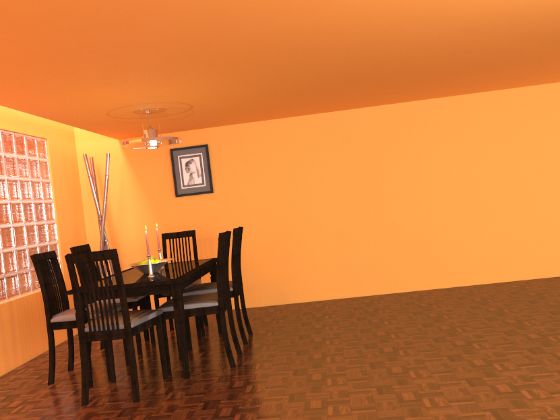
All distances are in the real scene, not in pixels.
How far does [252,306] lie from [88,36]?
3.54m

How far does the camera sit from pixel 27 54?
8.59 ft

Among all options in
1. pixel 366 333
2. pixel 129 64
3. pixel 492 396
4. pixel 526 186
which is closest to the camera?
pixel 492 396

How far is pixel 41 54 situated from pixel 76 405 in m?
1.79

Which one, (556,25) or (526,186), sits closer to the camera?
(556,25)

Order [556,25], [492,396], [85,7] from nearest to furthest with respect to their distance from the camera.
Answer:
[85,7]
[492,396]
[556,25]

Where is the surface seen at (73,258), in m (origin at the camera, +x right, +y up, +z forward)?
(-1.07, -0.25, 3.07)

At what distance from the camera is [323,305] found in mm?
5287

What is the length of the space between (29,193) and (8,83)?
1814mm

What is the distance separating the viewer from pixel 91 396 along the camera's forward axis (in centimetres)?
327

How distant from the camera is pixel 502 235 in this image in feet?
17.7

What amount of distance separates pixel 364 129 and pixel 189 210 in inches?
70.5

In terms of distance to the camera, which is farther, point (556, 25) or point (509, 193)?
point (509, 193)

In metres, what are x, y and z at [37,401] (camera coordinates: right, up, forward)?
(-1.35, -1.06, 3.28)

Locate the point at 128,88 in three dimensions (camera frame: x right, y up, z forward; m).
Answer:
(-0.90, 0.72, 3.52)

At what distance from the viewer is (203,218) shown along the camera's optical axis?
5.59m

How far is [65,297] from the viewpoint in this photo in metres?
3.88

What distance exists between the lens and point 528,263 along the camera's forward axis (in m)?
5.39

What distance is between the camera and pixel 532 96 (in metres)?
5.36

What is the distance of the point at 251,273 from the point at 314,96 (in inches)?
73.0

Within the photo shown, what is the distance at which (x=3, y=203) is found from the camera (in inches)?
168

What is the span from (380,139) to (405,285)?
4.44ft

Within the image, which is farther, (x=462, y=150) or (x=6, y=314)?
(x=462, y=150)
